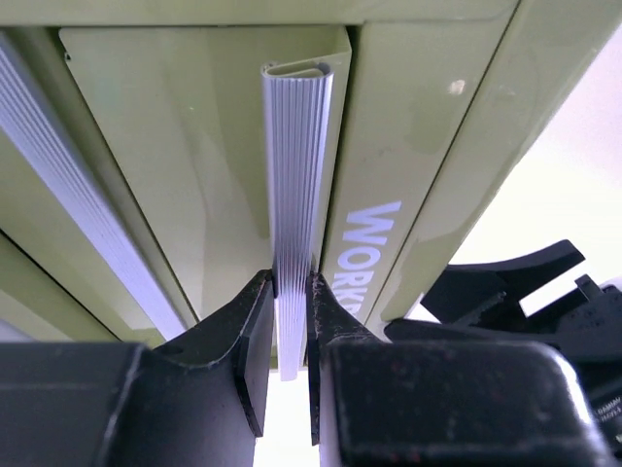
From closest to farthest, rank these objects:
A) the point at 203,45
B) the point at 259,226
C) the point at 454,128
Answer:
the point at 203,45 < the point at 454,128 < the point at 259,226

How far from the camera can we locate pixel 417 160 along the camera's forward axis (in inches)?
4.27

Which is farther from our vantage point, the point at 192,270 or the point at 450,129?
the point at 192,270

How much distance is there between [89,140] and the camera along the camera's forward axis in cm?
9.8

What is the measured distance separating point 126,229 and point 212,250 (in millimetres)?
31

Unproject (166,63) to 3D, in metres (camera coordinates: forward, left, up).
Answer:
(0.081, 0.029, 0.037)

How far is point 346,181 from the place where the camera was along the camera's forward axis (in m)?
0.113

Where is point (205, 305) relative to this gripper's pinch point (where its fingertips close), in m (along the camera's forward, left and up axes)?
(0.037, 0.043, -0.017)

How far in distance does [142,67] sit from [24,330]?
16.3 centimetres

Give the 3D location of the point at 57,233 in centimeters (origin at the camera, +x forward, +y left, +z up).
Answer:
(15.0, 9.8, 0.1)

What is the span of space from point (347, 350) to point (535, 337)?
0.203m

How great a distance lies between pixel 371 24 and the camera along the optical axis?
0.246 ft

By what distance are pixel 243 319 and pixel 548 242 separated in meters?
0.596

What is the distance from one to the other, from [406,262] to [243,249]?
6.7cm

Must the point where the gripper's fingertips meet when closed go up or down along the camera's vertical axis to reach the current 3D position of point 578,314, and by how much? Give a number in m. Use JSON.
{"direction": "down", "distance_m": 0.027}

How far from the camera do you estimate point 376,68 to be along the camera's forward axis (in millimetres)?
84

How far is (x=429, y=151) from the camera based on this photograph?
0.106 m

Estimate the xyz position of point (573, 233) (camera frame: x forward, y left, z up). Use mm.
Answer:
(539, -386, 6)

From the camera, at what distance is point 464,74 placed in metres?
0.087

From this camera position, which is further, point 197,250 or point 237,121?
point 197,250

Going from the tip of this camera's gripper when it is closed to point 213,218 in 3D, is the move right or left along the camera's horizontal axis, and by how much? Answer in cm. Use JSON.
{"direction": "left", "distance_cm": 2.5}

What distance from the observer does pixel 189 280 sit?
0.164 metres

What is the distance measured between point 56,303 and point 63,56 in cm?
14.7

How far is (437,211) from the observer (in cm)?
13.0

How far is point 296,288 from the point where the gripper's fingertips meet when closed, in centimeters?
0.5

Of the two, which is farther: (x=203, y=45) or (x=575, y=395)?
(x=203, y=45)

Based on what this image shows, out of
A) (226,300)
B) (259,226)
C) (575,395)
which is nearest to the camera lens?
(575,395)
